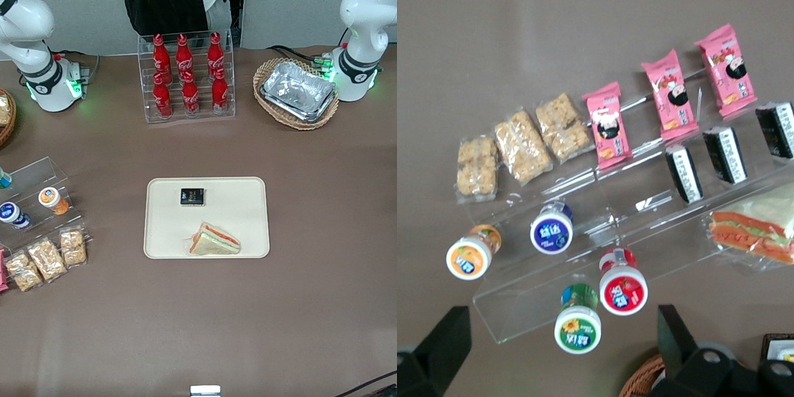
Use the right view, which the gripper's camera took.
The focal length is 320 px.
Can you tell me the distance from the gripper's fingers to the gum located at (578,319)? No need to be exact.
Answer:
23 cm.
